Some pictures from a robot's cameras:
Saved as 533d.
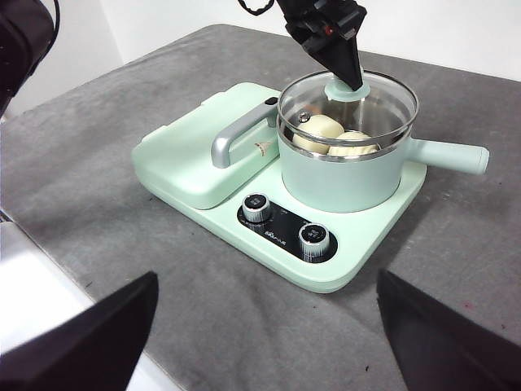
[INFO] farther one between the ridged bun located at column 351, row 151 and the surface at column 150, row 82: the surface at column 150, row 82
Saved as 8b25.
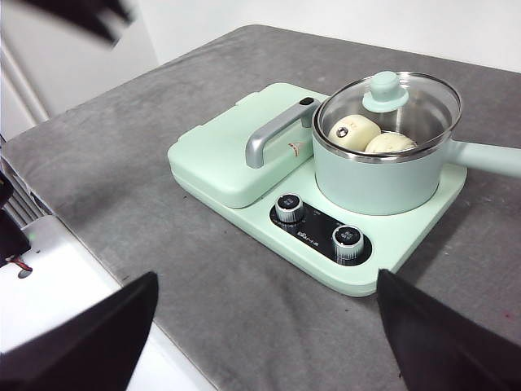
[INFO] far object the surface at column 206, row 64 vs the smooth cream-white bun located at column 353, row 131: the surface at column 206, row 64
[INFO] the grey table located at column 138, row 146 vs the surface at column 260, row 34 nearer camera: the grey table located at column 138, row 146
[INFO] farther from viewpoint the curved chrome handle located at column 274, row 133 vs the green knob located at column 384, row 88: the curved chrome handle
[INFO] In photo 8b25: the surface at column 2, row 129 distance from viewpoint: 1384mm
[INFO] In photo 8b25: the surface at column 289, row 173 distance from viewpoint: 505mm
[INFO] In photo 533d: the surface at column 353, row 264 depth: 385mm
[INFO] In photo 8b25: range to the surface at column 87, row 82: 1492mm
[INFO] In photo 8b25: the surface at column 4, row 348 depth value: 430mm
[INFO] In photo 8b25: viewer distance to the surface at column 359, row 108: 462mm
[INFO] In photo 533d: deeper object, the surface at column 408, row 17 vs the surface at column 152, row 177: the surface at column 408, row 17
